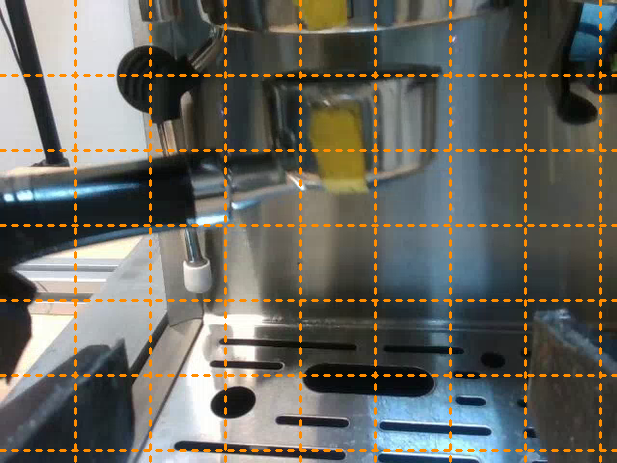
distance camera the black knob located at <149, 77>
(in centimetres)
23.8 centimetres
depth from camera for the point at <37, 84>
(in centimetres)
77.0 centimetres
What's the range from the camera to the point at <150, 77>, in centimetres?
23.8 centimetres
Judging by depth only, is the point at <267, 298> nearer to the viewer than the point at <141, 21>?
No
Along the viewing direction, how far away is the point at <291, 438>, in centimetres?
23.1 centimetres
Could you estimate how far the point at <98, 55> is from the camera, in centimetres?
97.0 centimetres
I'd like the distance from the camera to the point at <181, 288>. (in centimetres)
30.2 centimetres
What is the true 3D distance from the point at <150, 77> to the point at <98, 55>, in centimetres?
82.3 centimetres
